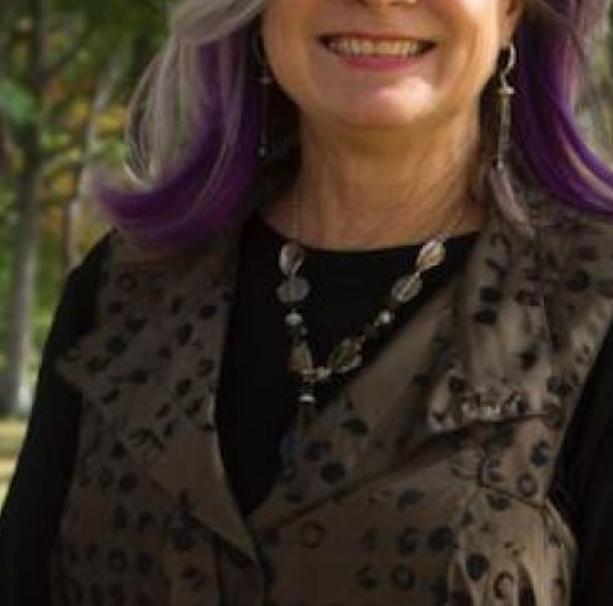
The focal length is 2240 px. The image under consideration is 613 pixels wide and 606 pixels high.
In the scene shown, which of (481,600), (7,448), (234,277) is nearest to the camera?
(481,600)

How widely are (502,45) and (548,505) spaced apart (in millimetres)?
607

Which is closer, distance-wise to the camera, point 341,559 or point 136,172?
point 341,559

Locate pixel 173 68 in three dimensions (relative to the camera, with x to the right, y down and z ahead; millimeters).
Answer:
(-171, -302, 2878)

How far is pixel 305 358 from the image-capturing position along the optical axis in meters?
2.60

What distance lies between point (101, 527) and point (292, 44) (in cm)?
60

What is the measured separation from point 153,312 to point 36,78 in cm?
3083

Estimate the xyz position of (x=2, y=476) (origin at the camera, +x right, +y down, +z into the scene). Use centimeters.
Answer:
(-275, 157, 2039)

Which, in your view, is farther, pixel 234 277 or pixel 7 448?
pixel 7 448

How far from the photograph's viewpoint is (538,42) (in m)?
2.73

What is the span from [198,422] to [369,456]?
0.72ft

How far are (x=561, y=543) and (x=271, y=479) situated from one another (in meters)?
0.34

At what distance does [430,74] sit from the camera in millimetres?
2577

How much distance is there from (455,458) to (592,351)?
20cm

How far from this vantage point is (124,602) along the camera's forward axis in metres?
2.51

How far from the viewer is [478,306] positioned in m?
2.54

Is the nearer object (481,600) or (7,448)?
(481,600)

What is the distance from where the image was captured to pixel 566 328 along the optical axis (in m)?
2.49

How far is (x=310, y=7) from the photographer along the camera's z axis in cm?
258

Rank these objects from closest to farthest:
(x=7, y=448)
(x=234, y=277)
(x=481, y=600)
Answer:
(x=481, y=600)
(x=234, y=277)
(x=7, y=448)

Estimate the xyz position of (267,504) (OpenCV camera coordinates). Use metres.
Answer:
(-0.04, 0.22, 2.44)

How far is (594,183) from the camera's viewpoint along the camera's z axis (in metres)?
2.67

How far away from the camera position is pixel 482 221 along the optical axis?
2664 millimetres
